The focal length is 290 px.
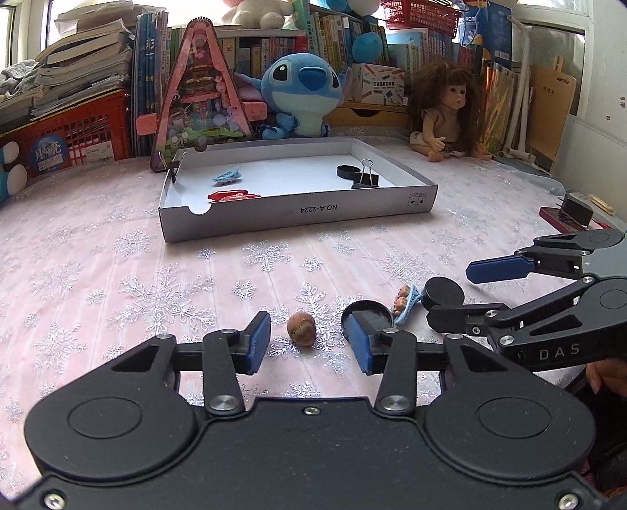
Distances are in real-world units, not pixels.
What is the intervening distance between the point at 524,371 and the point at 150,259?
0.861ft

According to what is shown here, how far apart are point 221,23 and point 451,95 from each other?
0.548m

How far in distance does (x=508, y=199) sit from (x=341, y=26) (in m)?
0.526

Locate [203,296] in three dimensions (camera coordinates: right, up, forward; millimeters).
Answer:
(-78, -36, 200)

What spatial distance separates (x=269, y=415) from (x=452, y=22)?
0.939m

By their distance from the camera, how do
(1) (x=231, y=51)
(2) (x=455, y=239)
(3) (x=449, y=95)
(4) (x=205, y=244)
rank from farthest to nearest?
(3) (x=449, y=95), (1) (x=231, y=51), (2) (x=455, y=239), (4) (x=205, y=244)

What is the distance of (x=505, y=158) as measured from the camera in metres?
0.676

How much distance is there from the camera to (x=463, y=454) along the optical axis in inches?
1.55

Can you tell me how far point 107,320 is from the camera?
0.167m

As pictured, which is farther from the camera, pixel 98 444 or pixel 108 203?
pixel 108 203

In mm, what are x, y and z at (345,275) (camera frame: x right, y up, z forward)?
(27, -22, 230)

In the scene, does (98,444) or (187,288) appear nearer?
(98,444)

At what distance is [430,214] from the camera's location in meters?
0.336

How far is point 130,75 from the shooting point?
0.409 metres

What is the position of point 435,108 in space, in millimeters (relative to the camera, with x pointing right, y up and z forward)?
(279, 309, 563)

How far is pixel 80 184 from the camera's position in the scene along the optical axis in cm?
37.0

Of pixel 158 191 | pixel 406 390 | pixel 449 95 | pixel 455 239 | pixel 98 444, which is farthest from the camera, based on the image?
pixel 449 95

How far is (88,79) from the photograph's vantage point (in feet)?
1.130

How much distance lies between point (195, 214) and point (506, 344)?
245 millimetres

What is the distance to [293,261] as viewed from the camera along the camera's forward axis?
24.2 centimetres

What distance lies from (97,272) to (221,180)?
0.200 metres

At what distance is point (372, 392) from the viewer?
0.145m

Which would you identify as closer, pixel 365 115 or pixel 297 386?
pixel 297 386
